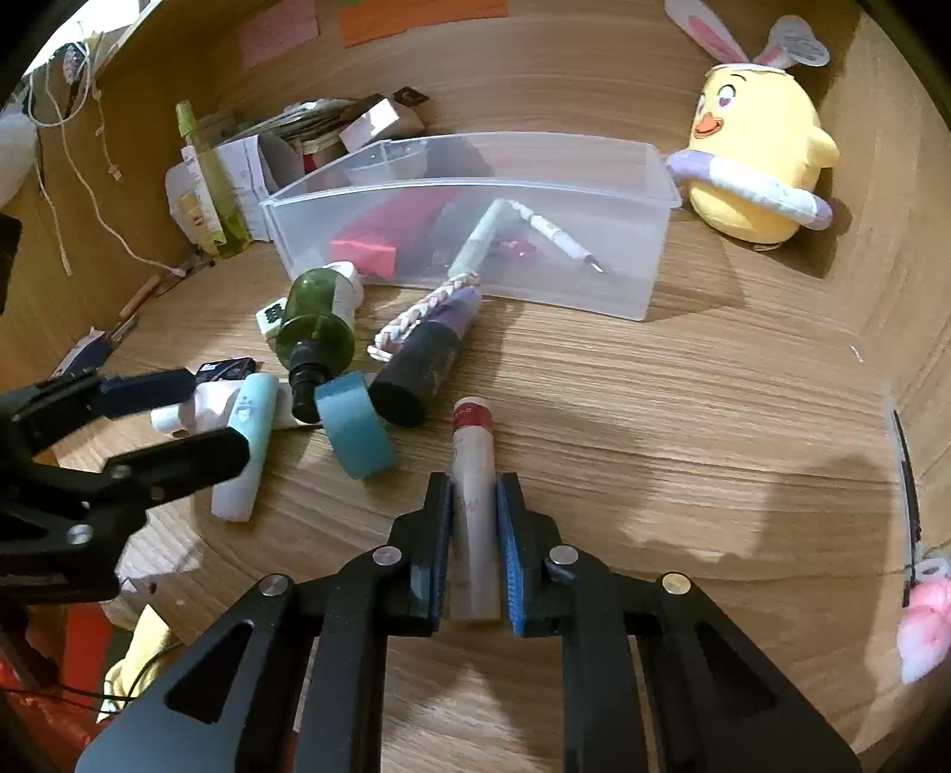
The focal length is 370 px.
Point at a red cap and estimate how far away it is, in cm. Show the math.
Location: (472, 414)
Edge pixels: (453, 414), (491, 414)
Span in the image = 491 - 453 = 38 px
Actual span ~ 1.5 cm
Distance from the camera = focal length * actual span / span in the image = 370 * 1.5 / 38 = 14.6 cm
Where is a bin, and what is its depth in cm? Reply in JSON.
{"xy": [475, 190], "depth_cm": 16.0}
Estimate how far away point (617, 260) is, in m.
0.16
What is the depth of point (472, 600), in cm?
9.2
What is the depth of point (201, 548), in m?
0.12
